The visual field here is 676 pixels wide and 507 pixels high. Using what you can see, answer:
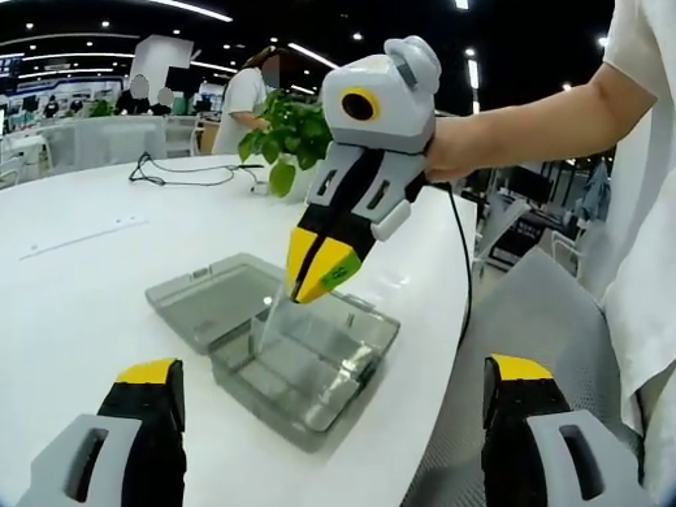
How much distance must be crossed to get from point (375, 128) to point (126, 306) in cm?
31.9

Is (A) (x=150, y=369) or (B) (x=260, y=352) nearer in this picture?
(A) (x=150, y=369)

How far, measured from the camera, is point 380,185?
0.185 meters

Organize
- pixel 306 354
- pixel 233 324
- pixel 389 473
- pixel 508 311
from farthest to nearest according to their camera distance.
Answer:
pixel 508 311 > pixel 306 354 > pixel 233 324 > pixel 389 473

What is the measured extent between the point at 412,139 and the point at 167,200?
595mm

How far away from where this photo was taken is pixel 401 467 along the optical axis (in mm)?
171

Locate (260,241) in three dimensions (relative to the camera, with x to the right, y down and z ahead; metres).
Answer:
(-0.139, -0.022, 0.481)

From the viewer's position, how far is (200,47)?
3.822m

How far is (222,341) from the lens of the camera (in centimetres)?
21.1

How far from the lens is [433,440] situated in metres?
0.205

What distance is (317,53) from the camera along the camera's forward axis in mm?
4188

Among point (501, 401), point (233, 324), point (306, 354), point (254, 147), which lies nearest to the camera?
point (501, 401)

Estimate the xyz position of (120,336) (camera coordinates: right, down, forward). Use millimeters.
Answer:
(-225, 89, 209)

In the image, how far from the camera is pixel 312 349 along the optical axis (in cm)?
27.9

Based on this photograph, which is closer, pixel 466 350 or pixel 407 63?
pixel 407 63

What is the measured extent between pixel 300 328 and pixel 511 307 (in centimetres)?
27.7

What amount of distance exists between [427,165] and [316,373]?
21.3cm

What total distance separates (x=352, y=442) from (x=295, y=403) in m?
0.061

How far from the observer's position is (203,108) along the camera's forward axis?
429.1 centimetres

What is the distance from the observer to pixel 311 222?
0.627ft

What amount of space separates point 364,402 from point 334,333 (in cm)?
9.6

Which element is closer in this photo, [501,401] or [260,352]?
[501,401]

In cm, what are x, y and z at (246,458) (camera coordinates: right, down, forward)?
(-6.7, 15.4, 15.4)
